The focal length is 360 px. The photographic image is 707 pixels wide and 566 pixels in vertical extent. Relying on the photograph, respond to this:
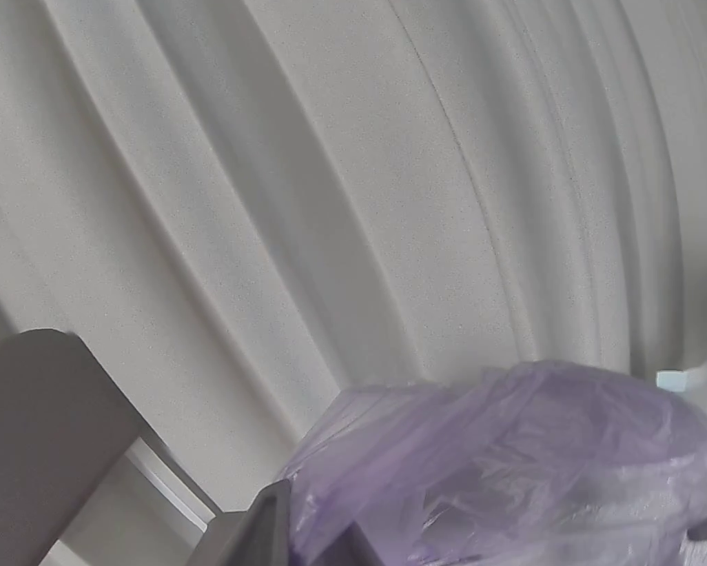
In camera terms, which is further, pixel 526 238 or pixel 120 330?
pixel 526 238

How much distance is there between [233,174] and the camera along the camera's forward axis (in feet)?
0.967

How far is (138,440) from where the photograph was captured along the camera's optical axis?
395 mm

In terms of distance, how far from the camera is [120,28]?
24.8 centimetres

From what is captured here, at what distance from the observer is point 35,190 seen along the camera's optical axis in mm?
280

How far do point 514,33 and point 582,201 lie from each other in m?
0.249

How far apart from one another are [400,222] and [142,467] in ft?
1.562

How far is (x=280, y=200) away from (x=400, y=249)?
0.562ft

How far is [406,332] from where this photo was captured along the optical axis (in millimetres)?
490

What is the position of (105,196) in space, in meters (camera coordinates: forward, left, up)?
(0.328, 0.269, 0.101)

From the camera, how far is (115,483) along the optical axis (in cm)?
38.2

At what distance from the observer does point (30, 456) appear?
0.800 ft

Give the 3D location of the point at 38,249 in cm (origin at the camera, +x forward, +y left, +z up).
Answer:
(29.2, 33.6, 4.2)

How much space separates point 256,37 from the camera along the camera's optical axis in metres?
0.346

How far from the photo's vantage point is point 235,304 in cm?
39.1

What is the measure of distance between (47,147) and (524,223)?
58.3cm

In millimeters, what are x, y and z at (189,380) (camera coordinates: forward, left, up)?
(387, 194, -118)

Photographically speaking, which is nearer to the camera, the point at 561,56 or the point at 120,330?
the point at 120,330

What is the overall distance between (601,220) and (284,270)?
1.592 ft

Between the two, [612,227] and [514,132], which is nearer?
[514,132]

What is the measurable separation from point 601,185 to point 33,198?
74.3 cm
